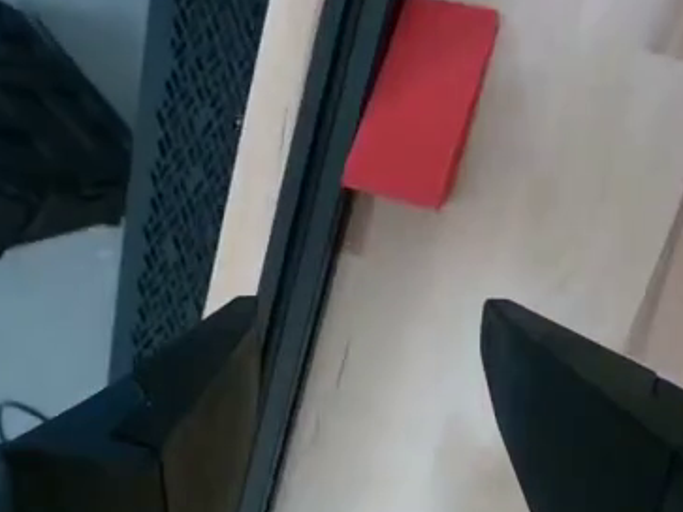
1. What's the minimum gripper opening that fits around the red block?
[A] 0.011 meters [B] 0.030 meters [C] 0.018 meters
B
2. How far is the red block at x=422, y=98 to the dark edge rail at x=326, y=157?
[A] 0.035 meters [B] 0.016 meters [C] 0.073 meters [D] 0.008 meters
A
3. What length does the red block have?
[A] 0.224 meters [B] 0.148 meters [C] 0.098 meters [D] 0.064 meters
D
